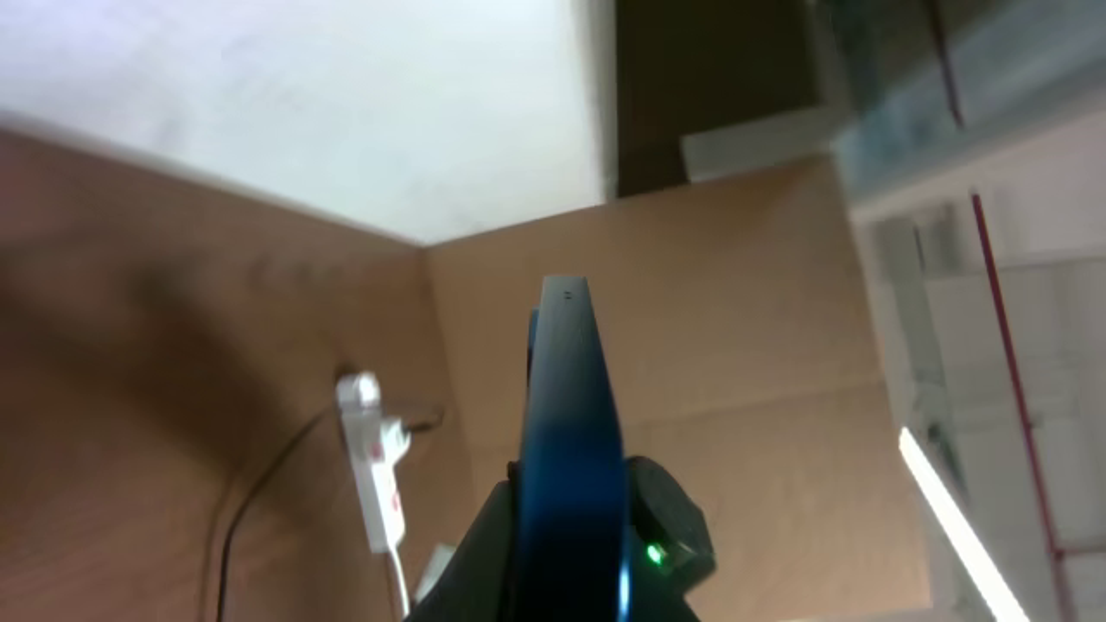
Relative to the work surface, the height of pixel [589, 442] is 33.3 cm.
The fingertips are 32.2 cm off the work surface.
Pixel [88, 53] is 9.5 cm above the work surface.
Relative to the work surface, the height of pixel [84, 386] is 0.0 cm.
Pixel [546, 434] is 32.8 cm above the work surface.
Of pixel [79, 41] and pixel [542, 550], pixel [542, 550] is higher.
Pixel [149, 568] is 0.0 cm above the work surface.
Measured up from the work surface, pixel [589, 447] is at 33.3 cm.
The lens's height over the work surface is 34.0 cm.
